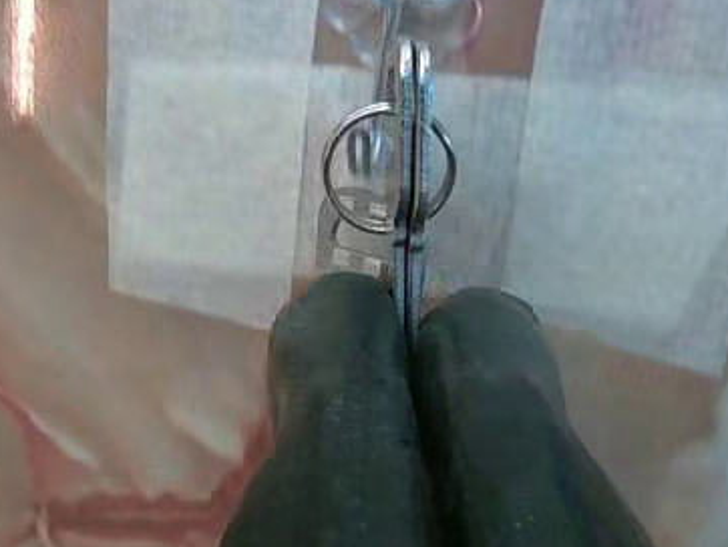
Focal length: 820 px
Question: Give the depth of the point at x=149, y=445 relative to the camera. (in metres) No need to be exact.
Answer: ~0.15m

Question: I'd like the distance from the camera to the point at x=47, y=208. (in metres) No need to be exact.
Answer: ~0.14m

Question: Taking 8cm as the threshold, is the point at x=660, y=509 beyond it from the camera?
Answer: Yes

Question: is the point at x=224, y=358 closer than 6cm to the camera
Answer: No

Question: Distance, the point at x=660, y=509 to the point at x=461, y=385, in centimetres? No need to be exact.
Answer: ~7cm

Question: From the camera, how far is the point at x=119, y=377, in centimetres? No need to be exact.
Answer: ~15cm

